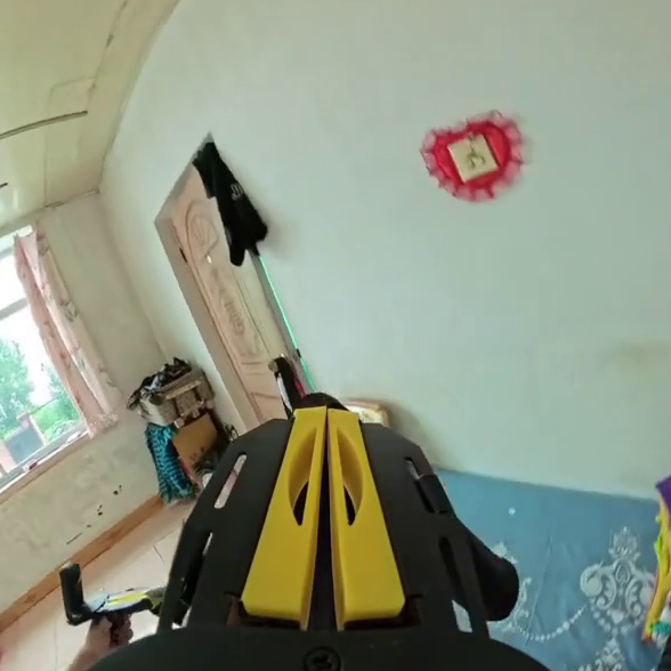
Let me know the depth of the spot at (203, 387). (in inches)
95.0

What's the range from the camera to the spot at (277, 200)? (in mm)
1232

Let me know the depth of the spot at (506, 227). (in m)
0.742

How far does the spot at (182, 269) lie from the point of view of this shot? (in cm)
211.0

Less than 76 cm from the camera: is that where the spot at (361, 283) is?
Nope

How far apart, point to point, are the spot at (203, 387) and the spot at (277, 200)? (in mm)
1711

